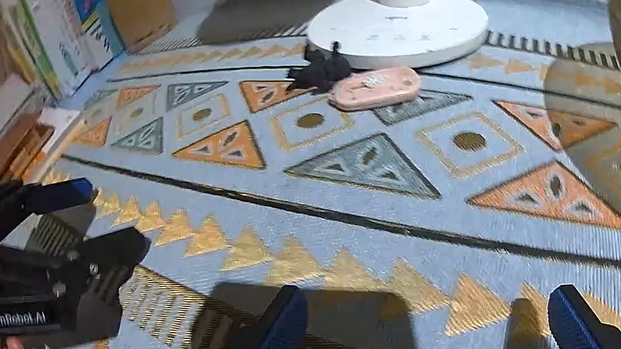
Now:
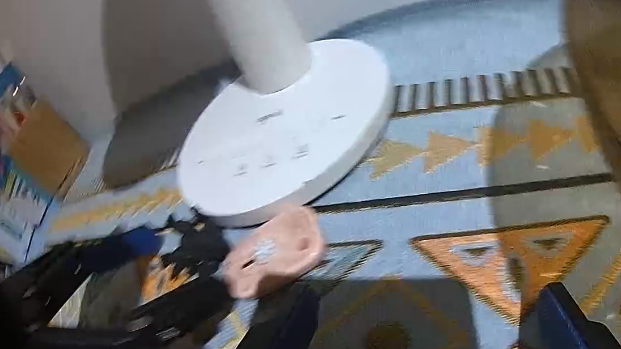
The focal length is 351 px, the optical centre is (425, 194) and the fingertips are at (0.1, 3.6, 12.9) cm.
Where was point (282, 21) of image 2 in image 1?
out of view
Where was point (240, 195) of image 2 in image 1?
[370, 48]
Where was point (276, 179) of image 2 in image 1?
[403, 46]
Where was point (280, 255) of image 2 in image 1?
[388, 85]
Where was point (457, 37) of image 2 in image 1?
[534, 18]
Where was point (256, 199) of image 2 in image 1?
[385, 52]
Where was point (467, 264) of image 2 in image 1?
[527, 118]
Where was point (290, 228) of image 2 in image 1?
[398, 74]
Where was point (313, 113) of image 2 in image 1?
[433, 23]
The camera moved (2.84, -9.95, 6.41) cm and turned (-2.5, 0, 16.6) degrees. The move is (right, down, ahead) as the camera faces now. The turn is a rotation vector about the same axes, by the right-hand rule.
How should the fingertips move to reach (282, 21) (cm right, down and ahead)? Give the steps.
Same point in image 1: out of view, so can't triangulate
Estimated depth ≈ 18.7 cm
Right of the camera ≈ -9.0 cm
Down from the camera ≈ -10.9 cm
Offset = (right, down, depth) − fingertips = (-9.0, -10.9, 18.7) − (0.1, 3.6, 12.9) = (-9.1, -14.5, 5.8) cm
If I closed now, would that point be between the fingertips? no
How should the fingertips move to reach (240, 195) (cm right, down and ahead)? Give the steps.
Same point in image 1: (370, 48)
Lens distortion: too large to triangulate
Estimated depth ≈ 16.4 cm
Right of the camera ≈ -9.6 cm
Down from the camera ≈ 0.0 cm
Offset = (right, down, depth) − fingertips = (-9.6, 0.0, 16.4) − (0.1, 3.6, 12.9) = (-9.7, -3.6, 3.5) cm
If I closed now, would that point be between the fingertips? no
